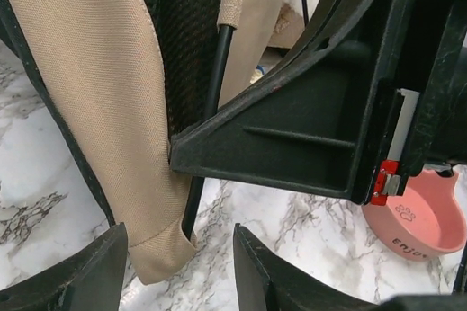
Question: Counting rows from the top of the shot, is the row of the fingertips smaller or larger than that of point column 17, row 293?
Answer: Smaller.

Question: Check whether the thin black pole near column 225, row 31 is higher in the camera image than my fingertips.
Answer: Yes.

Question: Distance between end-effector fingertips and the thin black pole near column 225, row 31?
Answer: 89mm.

